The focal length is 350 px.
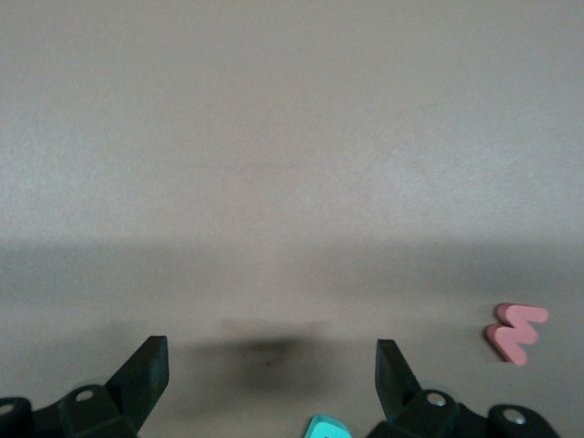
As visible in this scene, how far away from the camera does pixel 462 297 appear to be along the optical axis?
8.10 inches

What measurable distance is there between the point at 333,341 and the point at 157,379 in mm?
96

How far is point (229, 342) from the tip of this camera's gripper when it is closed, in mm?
38

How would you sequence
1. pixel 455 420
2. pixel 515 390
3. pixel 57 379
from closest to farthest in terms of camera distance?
pixel 455 420 < pixel 57 379 < pixel 515 390

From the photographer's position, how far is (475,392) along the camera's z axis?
8.11 inches

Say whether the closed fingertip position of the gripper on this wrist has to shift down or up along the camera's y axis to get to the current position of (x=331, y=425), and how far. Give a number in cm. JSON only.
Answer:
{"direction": "down", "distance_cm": 4.7}

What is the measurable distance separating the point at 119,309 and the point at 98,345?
0.071 feet

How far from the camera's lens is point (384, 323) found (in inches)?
7.91

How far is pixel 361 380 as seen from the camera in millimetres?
199

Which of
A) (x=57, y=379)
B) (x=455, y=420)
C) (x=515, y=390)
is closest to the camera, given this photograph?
(x=455, y=420)

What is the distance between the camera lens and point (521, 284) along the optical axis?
209mm

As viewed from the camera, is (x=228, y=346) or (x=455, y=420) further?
(x=228, y=346)

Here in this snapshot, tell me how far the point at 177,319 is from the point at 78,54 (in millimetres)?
151

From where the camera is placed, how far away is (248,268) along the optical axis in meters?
0.19

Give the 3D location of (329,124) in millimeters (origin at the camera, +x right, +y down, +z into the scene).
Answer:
(20, -55, 198)

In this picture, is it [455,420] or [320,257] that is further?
[320,257]

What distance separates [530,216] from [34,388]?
29.2 cm

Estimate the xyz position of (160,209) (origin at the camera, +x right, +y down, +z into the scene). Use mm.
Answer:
(-72, -7, 189)

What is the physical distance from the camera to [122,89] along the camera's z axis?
0.19 meters

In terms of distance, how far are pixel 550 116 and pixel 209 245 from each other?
216 millimetres

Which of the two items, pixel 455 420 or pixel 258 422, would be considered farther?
pixel 258 422

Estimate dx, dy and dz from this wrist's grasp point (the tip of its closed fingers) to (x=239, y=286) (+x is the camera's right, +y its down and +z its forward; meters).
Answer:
(-0.020, -0.028, 0.029)

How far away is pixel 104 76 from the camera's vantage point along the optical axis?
0.612 feet

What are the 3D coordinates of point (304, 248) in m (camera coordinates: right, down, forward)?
(0.005, 0.014, 0.197)

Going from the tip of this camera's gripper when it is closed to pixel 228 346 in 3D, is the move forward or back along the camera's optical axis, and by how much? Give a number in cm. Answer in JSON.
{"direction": "forward", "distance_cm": 2.8}

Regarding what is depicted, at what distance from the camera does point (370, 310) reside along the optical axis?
200 millimetres

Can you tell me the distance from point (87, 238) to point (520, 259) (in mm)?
246
